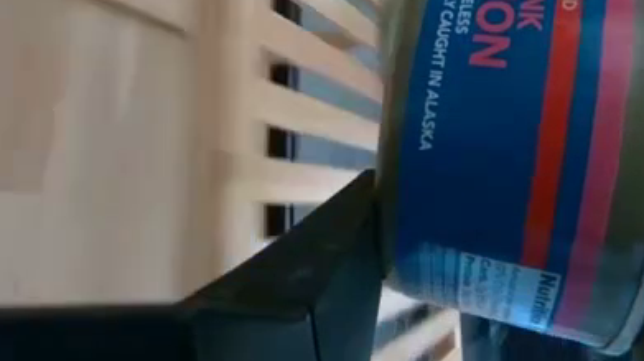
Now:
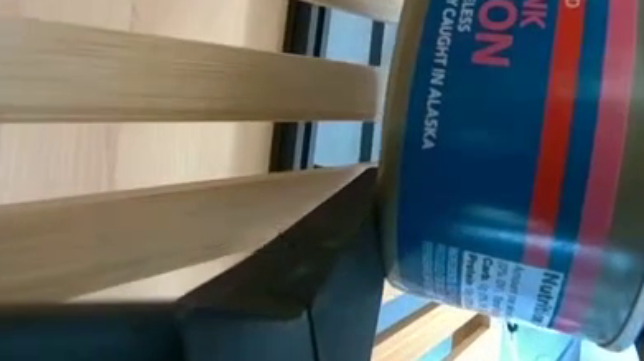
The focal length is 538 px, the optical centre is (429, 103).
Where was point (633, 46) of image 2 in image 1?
moved
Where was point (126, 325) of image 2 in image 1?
on the gripper
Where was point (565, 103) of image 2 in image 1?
moved
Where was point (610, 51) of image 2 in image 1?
moved
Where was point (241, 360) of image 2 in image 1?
on the gripper
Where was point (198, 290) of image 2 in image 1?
on the gripper
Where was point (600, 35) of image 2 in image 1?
moved
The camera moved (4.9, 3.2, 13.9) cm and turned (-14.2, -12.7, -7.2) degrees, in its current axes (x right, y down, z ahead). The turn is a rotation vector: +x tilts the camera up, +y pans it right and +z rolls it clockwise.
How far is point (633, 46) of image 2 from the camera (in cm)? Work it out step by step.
Match in image 1: it moved, so can't triangulate
Depth ≈ 7.9 cm
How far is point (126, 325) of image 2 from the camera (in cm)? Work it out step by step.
Match in image 1: it moves with the camera, so can't triangulate
Depth ≈ 3.5 cm
